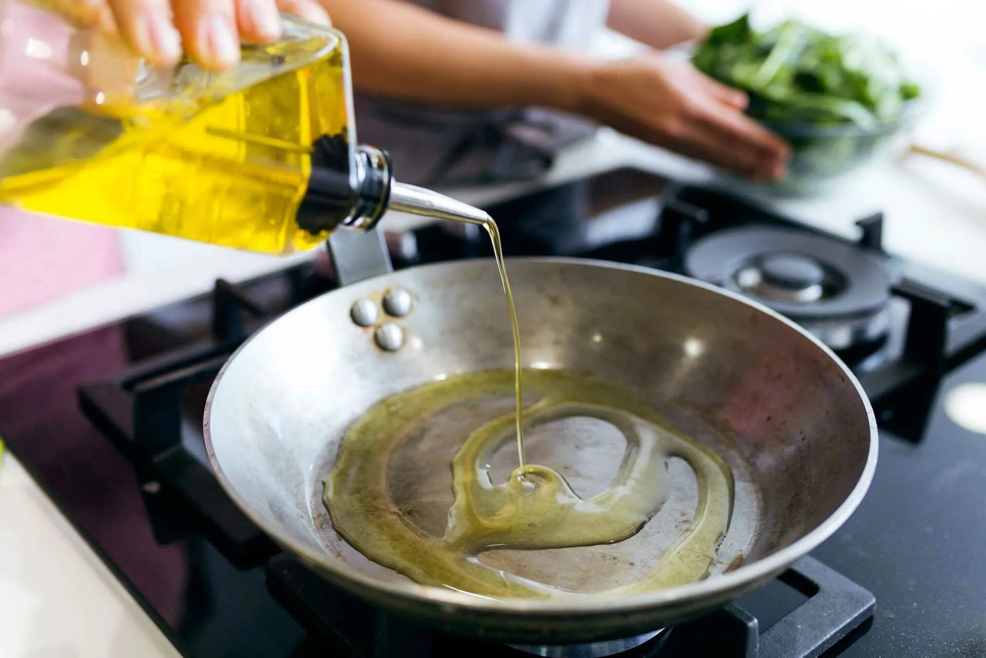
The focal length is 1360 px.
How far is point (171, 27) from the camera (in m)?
0.47
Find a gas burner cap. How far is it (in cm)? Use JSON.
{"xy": [801, 279], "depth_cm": 69.1}
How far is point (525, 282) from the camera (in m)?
0.61
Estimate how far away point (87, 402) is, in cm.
61.0
